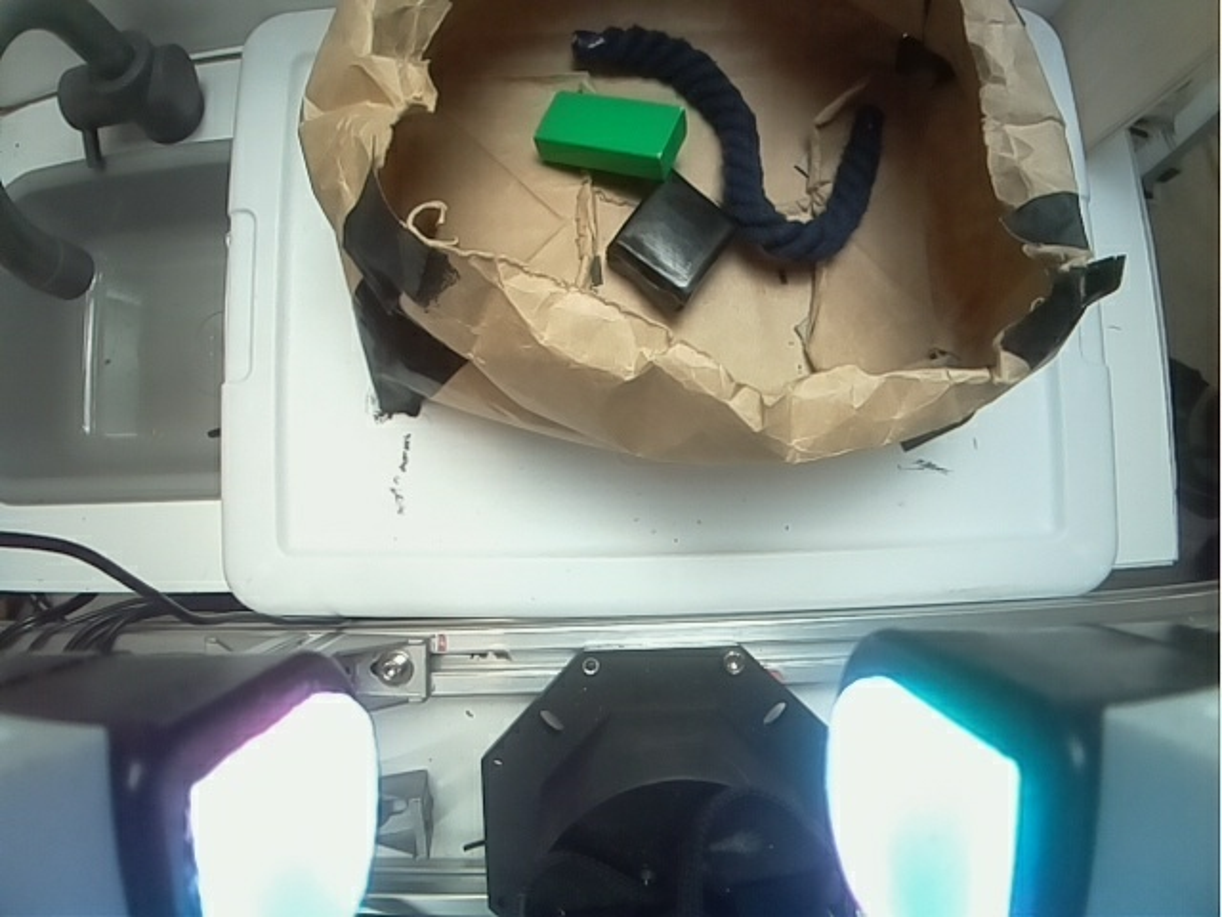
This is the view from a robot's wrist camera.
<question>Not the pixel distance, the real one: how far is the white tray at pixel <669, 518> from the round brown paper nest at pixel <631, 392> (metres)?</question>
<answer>0.117</answer>
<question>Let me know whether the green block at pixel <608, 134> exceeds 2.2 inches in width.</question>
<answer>no</answer>
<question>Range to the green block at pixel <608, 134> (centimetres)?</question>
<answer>26.9</answer>
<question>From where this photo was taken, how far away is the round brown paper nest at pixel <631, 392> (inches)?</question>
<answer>7.0</answer>
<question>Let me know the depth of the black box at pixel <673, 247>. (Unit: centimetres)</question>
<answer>27.0</answer>
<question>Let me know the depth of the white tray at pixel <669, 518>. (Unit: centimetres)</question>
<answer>28.4</answer>
